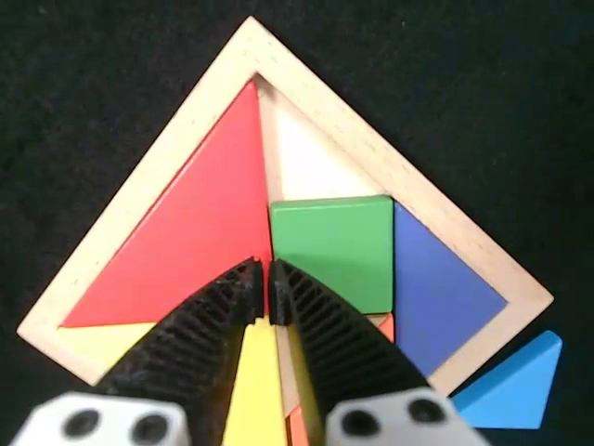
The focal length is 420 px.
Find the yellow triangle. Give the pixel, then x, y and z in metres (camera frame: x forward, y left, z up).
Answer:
(97, 343), at (0.139, 0.064, -0.042)

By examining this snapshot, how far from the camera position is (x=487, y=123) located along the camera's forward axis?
0.414ft

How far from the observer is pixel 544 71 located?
0.401 ft

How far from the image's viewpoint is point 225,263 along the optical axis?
0.132m

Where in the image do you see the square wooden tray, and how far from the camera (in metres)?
(367, 138), 0.125 metres

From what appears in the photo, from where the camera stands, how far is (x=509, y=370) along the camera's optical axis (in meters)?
0.141

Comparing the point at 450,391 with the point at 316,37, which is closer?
the point at 316,37

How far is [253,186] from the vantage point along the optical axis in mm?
125

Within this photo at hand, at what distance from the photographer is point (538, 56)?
0.397ft

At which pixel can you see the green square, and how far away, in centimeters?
(329, 252), 12.9 centimeters

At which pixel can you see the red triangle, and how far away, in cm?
(187, 233), 12.9 cm

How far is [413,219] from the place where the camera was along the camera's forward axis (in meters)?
0.127

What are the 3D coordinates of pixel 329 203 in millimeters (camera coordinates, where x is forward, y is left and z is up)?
(127, -12, 4)

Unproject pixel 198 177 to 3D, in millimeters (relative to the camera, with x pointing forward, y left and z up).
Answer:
(125, 28, 11)

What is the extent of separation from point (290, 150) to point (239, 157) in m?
0.016

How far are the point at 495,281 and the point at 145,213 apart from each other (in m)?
0.111

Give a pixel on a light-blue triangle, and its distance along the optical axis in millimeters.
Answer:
[515,385], 139 millimeters

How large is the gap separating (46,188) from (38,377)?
0.068 m

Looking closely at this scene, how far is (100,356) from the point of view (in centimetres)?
14.1

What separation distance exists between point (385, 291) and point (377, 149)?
4.4 cm

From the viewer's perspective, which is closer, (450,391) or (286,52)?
(286,52)
